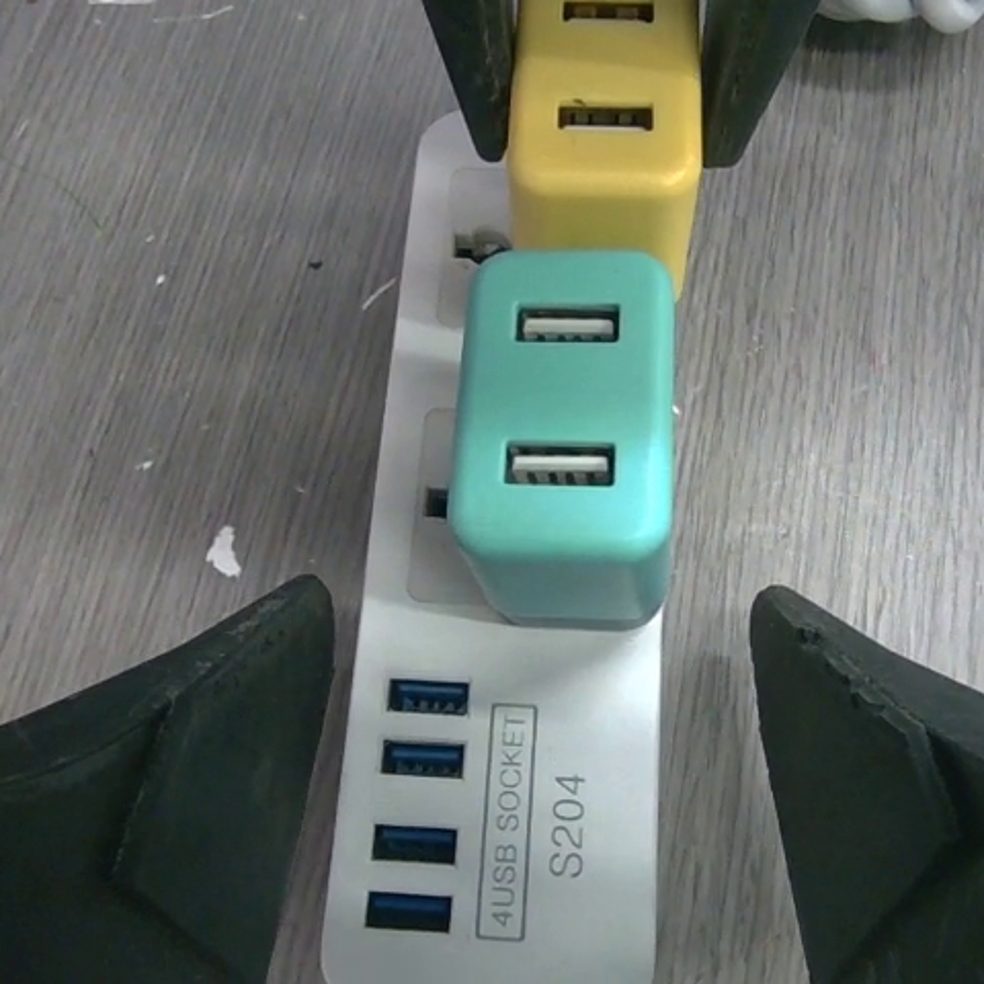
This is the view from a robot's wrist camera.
whats the distance to the teal plug located at column 564, row 435 from the gripper fingers
Answer in centimeters. Tell me briefly.
Answer:
5.6 centimeters from the fingertips.
